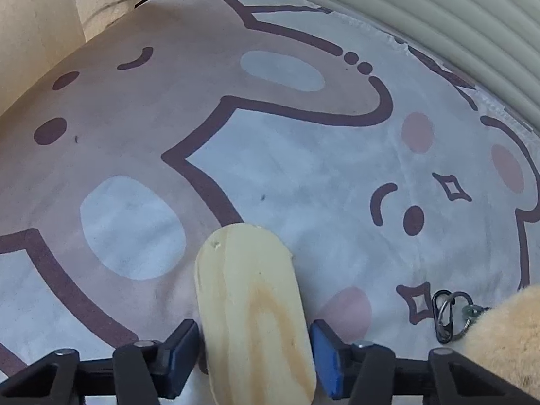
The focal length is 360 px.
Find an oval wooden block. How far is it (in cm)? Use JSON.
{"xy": [255, 326], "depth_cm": 14.8}
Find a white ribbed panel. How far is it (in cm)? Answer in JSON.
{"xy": [473, 2], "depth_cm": 23.2}
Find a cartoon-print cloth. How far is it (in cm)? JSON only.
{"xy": [293, 161], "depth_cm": 21.6}
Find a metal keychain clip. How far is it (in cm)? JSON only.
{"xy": [448, 314], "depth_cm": 19.3}
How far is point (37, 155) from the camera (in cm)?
19.1
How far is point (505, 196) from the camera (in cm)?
25.3
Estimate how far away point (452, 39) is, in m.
0.276
